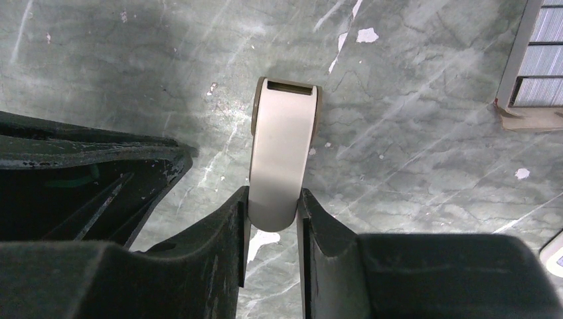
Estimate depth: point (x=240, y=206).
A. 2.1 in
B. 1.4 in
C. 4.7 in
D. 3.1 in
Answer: C
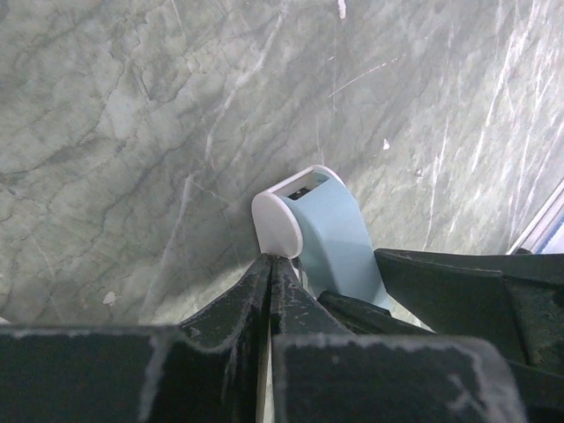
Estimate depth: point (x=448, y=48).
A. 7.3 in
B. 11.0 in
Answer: A
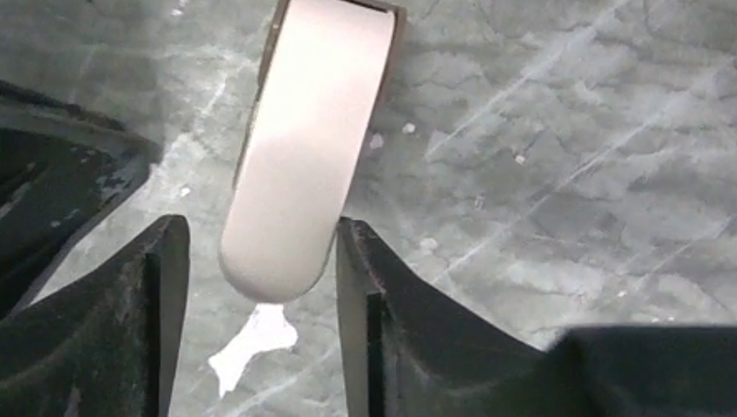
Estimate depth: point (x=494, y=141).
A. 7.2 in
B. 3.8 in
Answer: A
